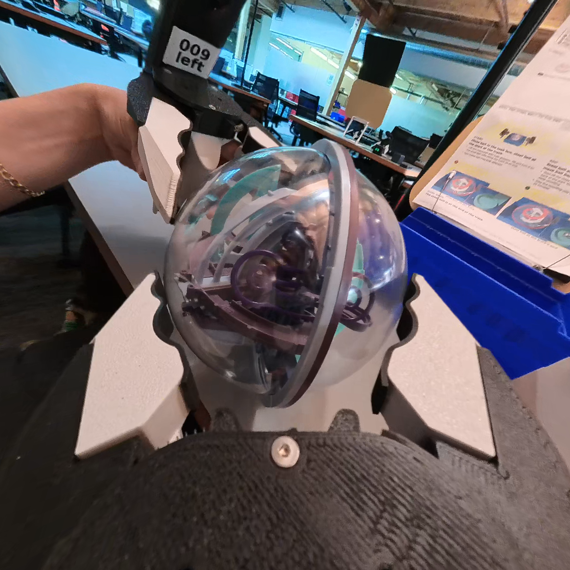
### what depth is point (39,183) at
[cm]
21.0 centimeters

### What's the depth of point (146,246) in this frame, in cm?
27.4 centimeters

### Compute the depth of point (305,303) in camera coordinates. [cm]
9.7 centimeters

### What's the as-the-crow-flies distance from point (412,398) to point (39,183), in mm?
313 millimeters

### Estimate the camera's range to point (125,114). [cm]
18.8 centimeters

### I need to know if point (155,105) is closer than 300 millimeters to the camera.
yes

